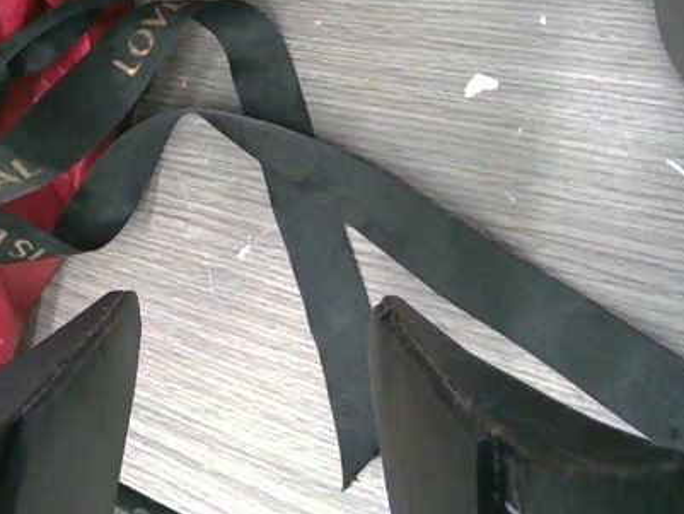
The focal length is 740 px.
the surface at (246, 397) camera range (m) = 0.289
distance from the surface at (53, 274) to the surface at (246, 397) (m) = 0.109
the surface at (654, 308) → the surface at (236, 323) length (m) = 0.146
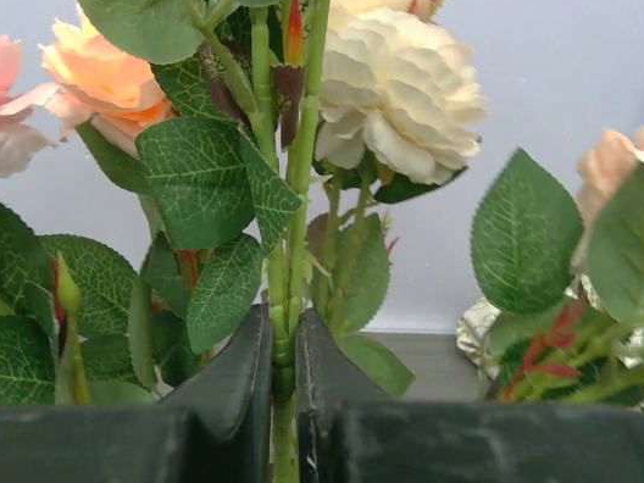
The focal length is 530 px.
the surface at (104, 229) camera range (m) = 0.685
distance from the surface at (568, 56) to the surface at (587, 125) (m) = 0.082
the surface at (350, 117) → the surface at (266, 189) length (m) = 0.084
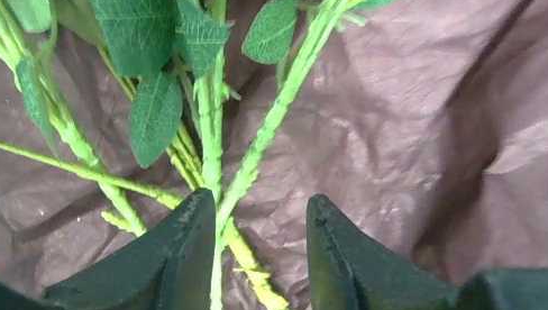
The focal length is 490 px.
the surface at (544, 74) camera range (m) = 0.165
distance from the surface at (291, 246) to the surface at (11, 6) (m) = 0.138
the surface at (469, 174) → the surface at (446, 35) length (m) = 0.052
